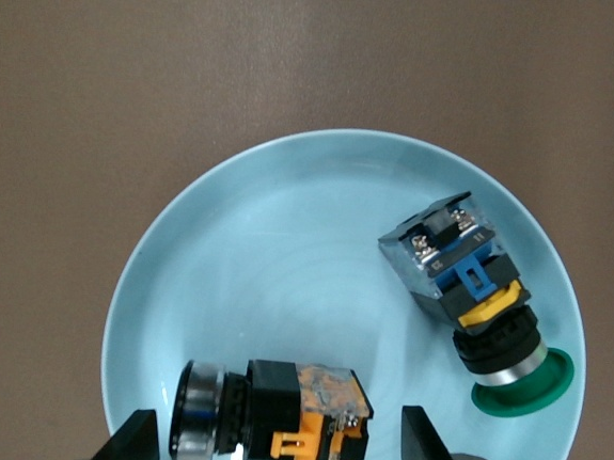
Reply with right or left: which side of the orange switch at (271, 421) is the green-capped switch at (475, 299) on in the image?
=> Right.
In the image, does the light blue plate at (282, 244) appear up or down from the orange switch at (271, 421)?
=> Up.
In the picture, does the path from the orange switch at (271, 421) to the green-capped switch at (475, 299) go down or up?
=> Up.
Going by the photo, to move the green-capped switch at (475, 299) to where the light blue plate at (282, 244) is, would you go right or left?
=> Left.
